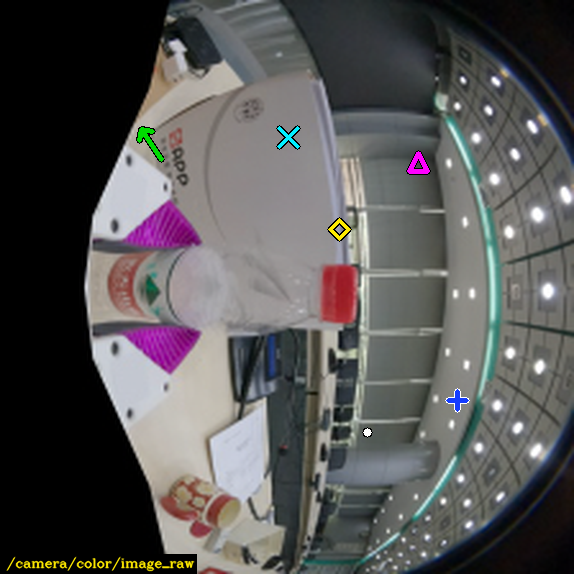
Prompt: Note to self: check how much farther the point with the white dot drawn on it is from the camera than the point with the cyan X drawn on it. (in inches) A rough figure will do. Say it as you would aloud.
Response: one hundred eighty-three inches

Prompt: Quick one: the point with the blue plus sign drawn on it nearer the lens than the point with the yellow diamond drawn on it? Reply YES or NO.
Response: NO

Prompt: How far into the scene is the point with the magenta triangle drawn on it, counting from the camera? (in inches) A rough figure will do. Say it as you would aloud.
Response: one hundred forty-seven inches

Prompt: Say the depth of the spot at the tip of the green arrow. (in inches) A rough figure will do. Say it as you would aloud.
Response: seven inches

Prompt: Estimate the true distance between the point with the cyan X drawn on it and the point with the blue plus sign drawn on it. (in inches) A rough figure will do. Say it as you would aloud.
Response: one hundred seventy-four inches

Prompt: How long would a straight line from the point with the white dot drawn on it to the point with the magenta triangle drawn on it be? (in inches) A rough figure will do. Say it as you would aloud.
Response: two hundred sixty-seven inches

